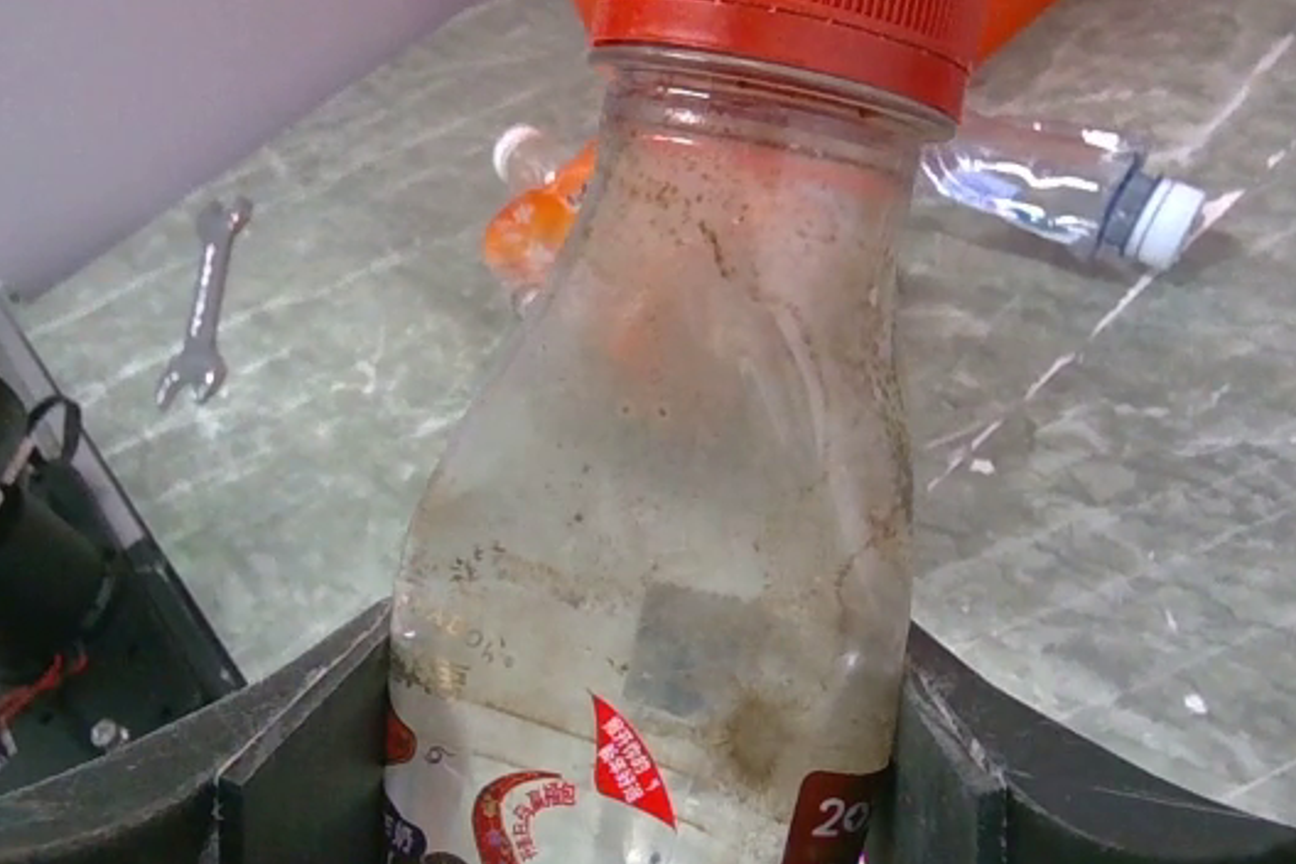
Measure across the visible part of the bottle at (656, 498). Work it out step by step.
Physical span ≈ 5.2 cm
Edges: (437, 471), (909, 530)
Span in the image = √((909 - 437)² + (530 - 471)²) = 476 px
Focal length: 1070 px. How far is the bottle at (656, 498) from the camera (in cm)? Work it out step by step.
Distance = focal length × physical span / span in the image = 1070 × 5.2 / 476 = 11.7 cm
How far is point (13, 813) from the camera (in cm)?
7.7
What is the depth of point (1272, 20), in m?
0.500
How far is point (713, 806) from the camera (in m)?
0.109
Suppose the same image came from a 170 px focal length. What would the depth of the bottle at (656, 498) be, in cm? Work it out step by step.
Distance = focal length × physical span / span in the image = 170 × 5.2 / 476 = 1.9 cm
